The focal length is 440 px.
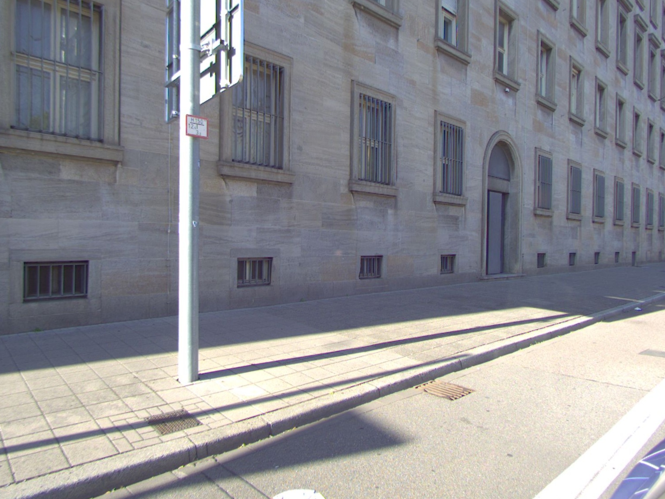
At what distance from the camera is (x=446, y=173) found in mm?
13691

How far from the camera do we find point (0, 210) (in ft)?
17.6

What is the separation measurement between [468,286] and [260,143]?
23.0ft

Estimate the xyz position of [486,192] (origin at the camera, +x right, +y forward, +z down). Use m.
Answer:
(4.80, 14.25, -1.72)

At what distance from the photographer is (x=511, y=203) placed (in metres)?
16.2

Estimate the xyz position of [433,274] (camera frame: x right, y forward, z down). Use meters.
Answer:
(2.73, 12.33, 0.66)

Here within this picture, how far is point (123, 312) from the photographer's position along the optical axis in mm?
6499

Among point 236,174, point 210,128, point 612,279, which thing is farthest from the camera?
point 612,279

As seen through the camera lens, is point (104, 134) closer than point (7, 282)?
No

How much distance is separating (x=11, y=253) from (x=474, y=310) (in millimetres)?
7771

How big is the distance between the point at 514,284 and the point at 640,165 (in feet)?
64.4

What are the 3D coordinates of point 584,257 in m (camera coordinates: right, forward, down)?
(11.23, 20.75, 0.34)

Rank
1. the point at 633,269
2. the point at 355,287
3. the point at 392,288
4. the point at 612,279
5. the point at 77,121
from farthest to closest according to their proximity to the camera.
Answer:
the point at 633,269, the point at 612,279, the point at 392,288, the point at 355,287, the point at 77,121

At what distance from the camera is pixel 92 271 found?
6.19m

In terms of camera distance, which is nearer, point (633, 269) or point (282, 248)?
point (282, 248)

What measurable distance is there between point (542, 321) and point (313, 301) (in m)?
4.18

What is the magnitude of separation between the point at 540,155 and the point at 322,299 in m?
12.2

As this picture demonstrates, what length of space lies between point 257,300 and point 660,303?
1013 centimetres

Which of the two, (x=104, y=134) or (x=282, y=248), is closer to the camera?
(x=104, y=134)

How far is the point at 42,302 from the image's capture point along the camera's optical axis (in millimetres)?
5694

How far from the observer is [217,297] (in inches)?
300

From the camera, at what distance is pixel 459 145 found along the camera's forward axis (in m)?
13.1

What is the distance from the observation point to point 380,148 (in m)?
11.1
